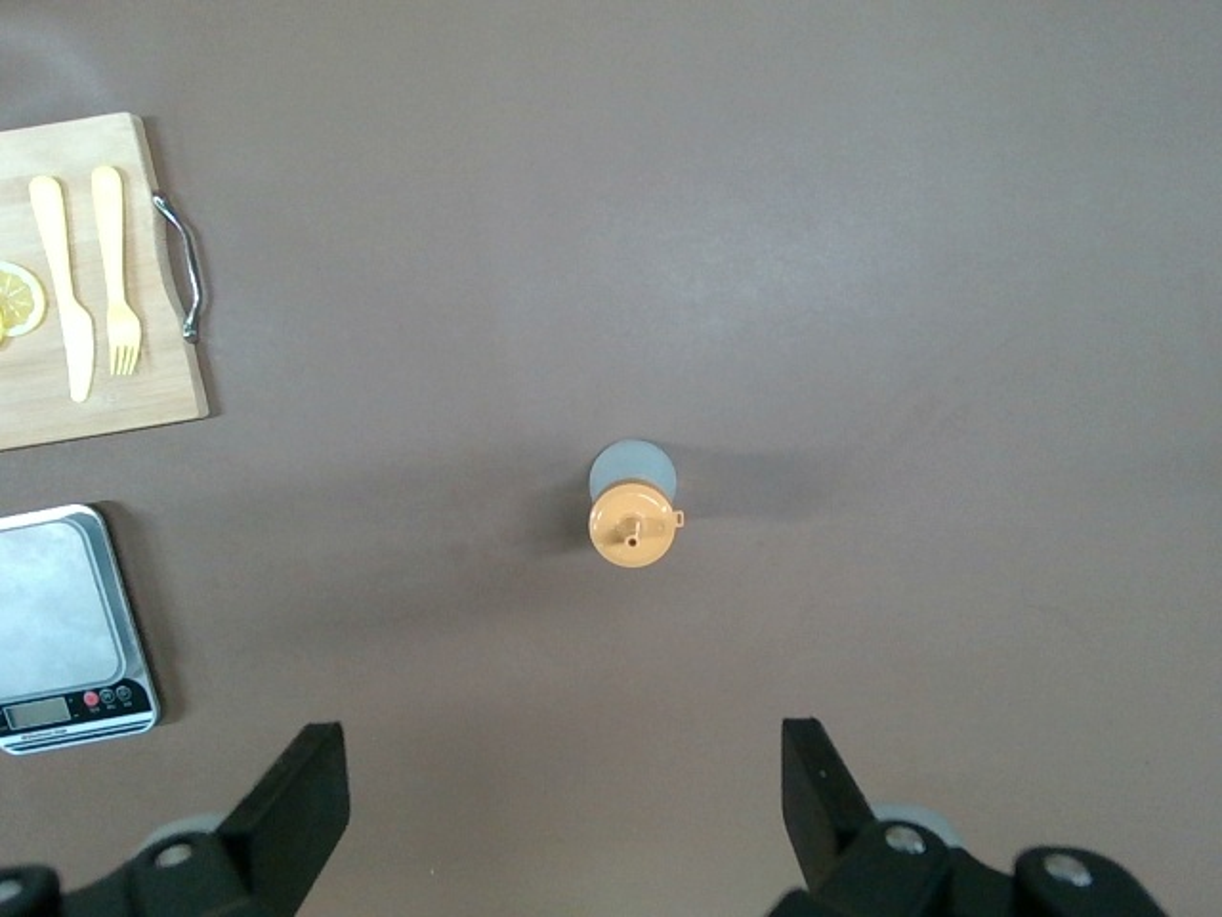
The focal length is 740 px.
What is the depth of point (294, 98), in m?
0.573
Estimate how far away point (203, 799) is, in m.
0.662
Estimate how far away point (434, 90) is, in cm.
57.0
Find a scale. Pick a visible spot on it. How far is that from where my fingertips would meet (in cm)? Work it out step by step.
Where the fingertips would meet: pixel (566, 730), depth ≈ 16.4 cm
Scale: pixel (73, 669), depth ≈ 61.0 cm
Forward = object depth - fingertip depth = 61.0 - 16.4 = 44.6 cm
Right of the fingertips ≈ -44.1 cm
Down from the fingertips ≈ 11.4 cm
Straight-line distance = sqrt(forward^2 + right^2 + down^2) = sqrt(44.6^2 + (-44.1)^2 + 11.4^2) = 63.7 cm
